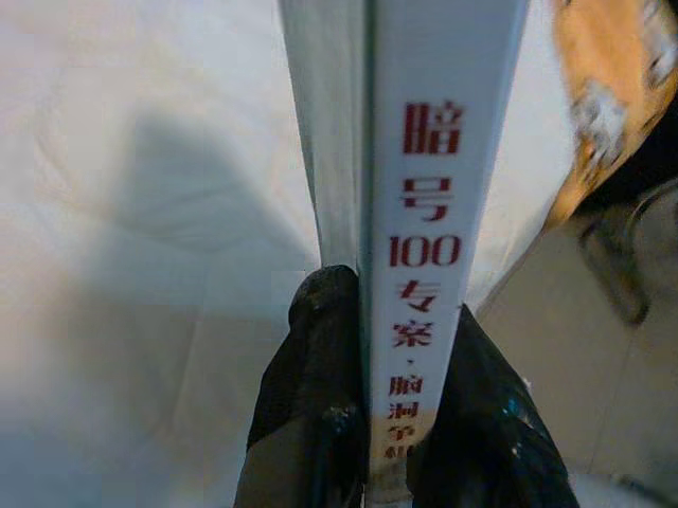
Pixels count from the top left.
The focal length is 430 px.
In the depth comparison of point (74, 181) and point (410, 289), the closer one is point (410, 289).
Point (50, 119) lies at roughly twenty centimetres from the camera.
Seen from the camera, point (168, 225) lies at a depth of twenty-one centimetres.
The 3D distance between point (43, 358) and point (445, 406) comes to seventeen centimetres.
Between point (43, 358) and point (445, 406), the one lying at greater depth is point (43, 358).
